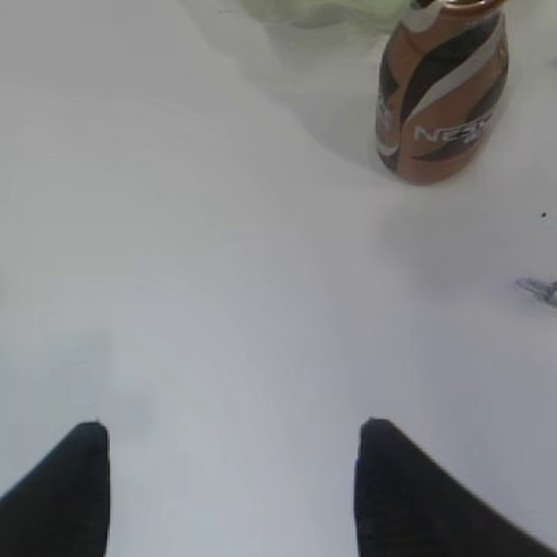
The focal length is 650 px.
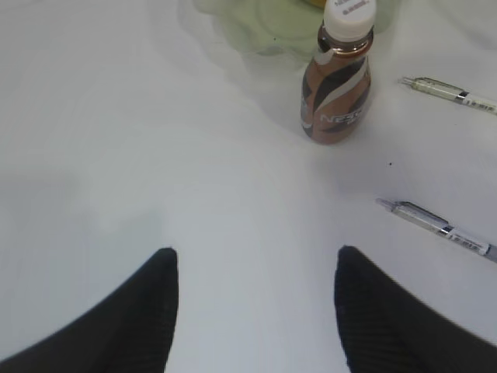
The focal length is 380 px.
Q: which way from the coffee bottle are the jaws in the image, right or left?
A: left
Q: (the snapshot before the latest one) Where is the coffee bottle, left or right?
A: right
